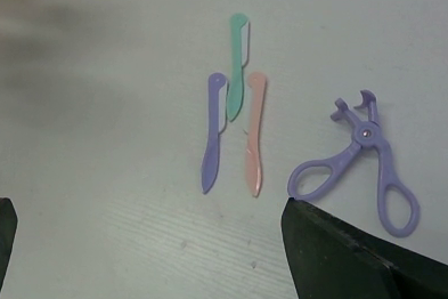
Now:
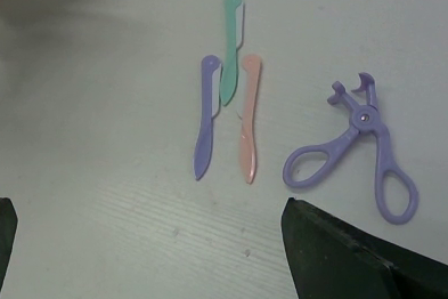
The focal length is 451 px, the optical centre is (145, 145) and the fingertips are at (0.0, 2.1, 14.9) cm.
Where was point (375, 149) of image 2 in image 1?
[378, 164]
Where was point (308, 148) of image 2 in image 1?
[312, 163]
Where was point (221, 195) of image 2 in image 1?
[228, 208]
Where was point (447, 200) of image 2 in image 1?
out of view
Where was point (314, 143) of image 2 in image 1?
[317, 157]
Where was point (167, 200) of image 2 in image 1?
[175, 213]
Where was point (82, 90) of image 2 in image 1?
[90, 104]
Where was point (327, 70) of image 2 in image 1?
[331, 87]
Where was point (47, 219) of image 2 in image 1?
[57, 230]
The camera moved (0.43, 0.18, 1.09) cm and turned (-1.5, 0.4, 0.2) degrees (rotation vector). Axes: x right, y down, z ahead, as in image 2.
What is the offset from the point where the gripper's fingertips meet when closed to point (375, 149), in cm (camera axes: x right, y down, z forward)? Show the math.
Same point in image 1: (378, 164)
Lens distortion: small
With the camera's turn undone = (378, 164) rotated by (1.5, -0.4, -0.2) degrees = (374, 151)
Shift in y = 151 - 149 = 2 px, too small to triangulate
Depth by eye ≈ 30.5 cm
Right of the camera ≈ 15.8 cm
Down from the camera ≈ 0.3 cm
Offset = (right, down, depth) - fingertips = (15.8, 0.3, 30.5) - (0.0, 2.1, 14.9) = (15.8, -1.8, 15.6) cm
Between the fingers? no
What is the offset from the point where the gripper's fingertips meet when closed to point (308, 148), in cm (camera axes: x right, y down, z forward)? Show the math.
Same point in image 1: (312, 163)
Lens distortion: small
With the camera's turn undone = (312, 163) rotated by (1.5, -0.4, -0.2) degrees = (308, 151)
Shift in y = 151 - 148 = 3 px, too small to triangulate
Depth by eye ≈ 31.6 cm
Right of the camera = (x - centre x) * depth / focal length = (308 - 145) * 31.6 / 451 = 11.4 cm
Down from the camera = (y - centre y) * depth / focal length = (148 - 145) * 31.6 / 451 = 0.2 cm
Offset = (right, down, depth) - fingertips = (11.4, 0.2, 31.6) - (0.0, 2.1, 14.9) = (11.4, -1.9, 16.7) cm
Between the fingers? no
